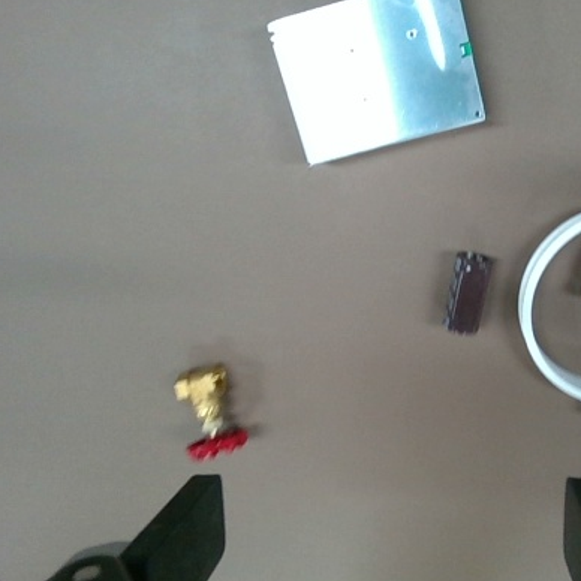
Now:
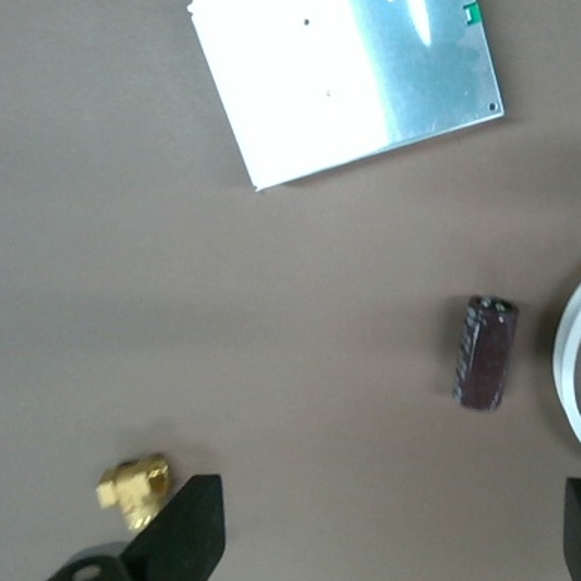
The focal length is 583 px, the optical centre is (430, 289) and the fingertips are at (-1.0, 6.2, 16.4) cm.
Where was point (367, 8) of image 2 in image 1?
[392, 43]
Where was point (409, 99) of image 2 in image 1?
[420, 106]
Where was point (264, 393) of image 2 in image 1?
[302, 318]
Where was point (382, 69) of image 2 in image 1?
[401, 85]
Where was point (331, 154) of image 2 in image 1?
[361, 143]
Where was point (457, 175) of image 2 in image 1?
[452, 162]
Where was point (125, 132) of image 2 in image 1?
[214, 120]
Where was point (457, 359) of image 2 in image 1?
[447, 296]
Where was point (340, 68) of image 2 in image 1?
[373, 82]
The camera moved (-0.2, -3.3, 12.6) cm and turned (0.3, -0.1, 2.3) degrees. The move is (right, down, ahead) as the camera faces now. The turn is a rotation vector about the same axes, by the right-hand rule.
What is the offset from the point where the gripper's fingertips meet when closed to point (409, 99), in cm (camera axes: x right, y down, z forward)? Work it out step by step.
Match in image 1: (420, 106)
Lens distortion: small, but the point shifts too little to triangulate reliably
Depth ≈ 28.1 cm
Right of the camera = (x - centre x) · depth / focal length = (409 - 430) · 28.1 / 583 = -1.0 cm
Down from the camera = (y - centre y) · depth / focal length = (99 - 289) · 28.1 / 583 = -9.2 cm
From the fingertips = (right, down, depth) - fingertips = (-1.0, -9.2, 28.1) - (-1.0, 6.2, 16.4) = (0.0, -15.4, 11.7) cm
Is that point where the fingertips would close? no
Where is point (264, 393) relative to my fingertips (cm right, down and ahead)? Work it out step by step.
Match in image 1: (302, 318)
Lens distortion: small
Without the rotation = (302, 318) rotated by (-0.3, 0.1, -2.3) degrees = (304, 326)
Shift in y = 326 - 393 = -67 px
Pixels from centre = 326 - 289 = 37 px
Depth = (focal length · move down - pixels from centre · move ahead) / shift = (583 · (-3.3) - 37 · 12.6) / (-67) = (-1923.9 - 466.2) / (-67) = -2390.1 / (-67) = 35.7 cm
Right of the camera = (x - centre x) · depth / focal length = (264 - 430) · 35.7 / 583 = -10.2 cm
Down from the camera = (y - centre y) · depth / focal length = (393 - 289) · 35.7 / 583 = 6.4 cm
From the fingertips = (right, down, depth) - fingertips = (-10.2, 6.4, 35.7) - (-1.0, 6.2, 16.4) = (-9.2, 0.2, 19.3) cm
Is that point where the fingertips would close? no
